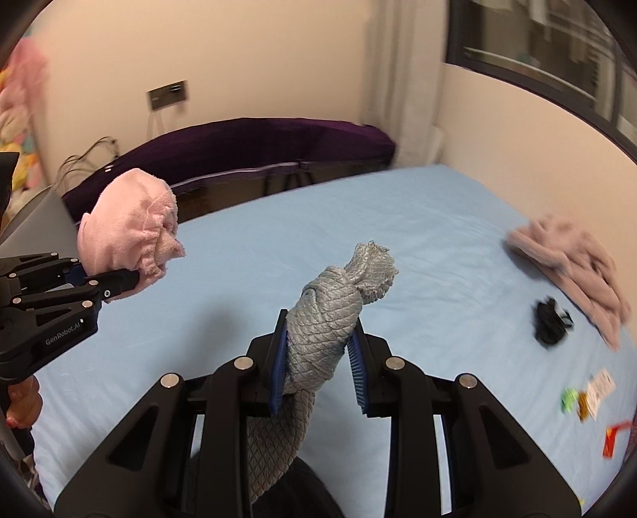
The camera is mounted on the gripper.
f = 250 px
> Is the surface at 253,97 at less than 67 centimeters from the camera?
No.
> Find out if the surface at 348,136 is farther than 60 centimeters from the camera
Yes.
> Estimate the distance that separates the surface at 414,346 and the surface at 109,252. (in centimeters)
42.8 centimeters.
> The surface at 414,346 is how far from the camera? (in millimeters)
375 millimeters.
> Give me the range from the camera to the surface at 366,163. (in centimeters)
100.8 centimeters.
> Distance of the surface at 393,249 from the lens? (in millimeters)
549 millimeters.
